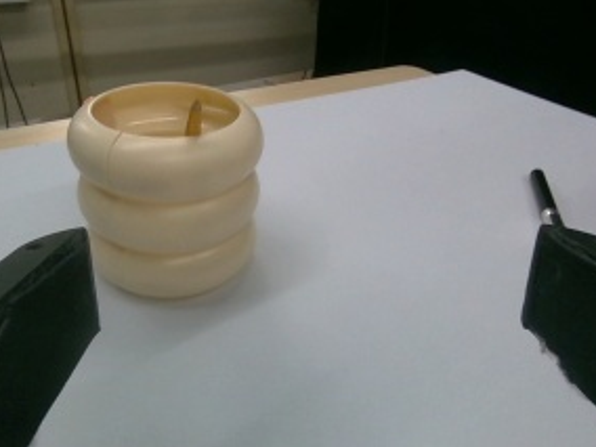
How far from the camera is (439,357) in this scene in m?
0.247

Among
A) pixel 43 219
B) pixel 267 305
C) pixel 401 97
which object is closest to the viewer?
pixel 267 305

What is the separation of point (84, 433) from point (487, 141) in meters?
0.453

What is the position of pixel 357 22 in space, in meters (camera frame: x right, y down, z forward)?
(0.190, -0.650, 1.469)

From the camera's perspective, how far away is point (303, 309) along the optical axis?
0.264 meters

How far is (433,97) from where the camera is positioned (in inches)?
23.26

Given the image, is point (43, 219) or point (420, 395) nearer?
point (420, 395)

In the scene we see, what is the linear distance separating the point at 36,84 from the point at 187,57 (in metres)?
0.524

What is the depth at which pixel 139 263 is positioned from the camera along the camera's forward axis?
238 millimetres

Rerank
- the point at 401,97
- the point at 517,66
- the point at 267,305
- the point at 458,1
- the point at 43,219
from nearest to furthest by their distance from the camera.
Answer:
the point at 267,305
the point at 43,219
the point at 401,97
the point at 517,66
the point at 458,1

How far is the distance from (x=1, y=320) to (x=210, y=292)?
207 millimetres

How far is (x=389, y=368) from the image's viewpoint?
0.781ft

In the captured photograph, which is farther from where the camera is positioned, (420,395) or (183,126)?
(183,126)

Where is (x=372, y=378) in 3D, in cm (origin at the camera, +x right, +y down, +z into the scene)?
(3.7, 7.7, 23.1)

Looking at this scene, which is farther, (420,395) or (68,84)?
(68,84)

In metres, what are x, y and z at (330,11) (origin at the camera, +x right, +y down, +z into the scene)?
(0.099, -0.660, 1.410)

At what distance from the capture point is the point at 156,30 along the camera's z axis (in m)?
1.484

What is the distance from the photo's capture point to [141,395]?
0.206 metres

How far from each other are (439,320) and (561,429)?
0.075 meters

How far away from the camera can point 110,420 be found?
195mm

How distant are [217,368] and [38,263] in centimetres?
16.7

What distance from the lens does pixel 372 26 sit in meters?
1.496

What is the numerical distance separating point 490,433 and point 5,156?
395mm
